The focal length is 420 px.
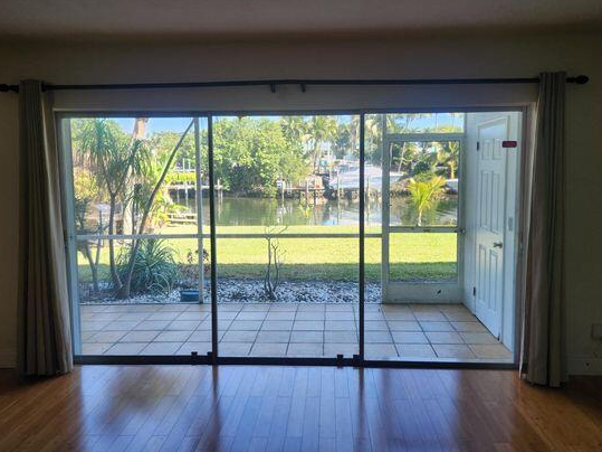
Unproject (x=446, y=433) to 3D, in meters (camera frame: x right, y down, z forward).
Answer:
(0.83, 1.18, 2.44)

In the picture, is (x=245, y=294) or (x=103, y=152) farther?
(x=245, y=294)

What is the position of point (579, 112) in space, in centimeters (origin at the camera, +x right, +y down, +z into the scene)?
(196, -80, 287)

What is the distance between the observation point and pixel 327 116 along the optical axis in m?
3.70

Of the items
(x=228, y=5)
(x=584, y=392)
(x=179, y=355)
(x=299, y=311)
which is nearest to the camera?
(x=228, y=5)

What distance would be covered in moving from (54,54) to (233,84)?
1.35 metres

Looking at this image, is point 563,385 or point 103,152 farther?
point 103,152

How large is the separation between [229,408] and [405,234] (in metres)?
2.84

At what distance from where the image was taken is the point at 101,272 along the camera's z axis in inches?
145

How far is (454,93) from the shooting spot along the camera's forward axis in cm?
295

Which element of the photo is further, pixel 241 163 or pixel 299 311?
pixel 299 311

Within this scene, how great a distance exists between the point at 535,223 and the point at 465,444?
150cm

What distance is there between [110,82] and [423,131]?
315cm

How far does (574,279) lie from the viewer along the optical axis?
9.89 ft

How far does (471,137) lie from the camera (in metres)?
4.43

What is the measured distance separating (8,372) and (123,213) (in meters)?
1.44

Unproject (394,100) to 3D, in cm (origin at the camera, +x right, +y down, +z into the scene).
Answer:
(68, -91, 301)

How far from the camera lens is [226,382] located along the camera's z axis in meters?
3.09

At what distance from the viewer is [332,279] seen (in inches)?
170

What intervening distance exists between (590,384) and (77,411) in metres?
3.45

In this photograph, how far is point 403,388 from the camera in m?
2.94

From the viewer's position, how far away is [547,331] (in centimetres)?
288

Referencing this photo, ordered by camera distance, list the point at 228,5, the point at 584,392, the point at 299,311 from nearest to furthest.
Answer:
the point at 228,5, the point at 584,392, the point at 299,311
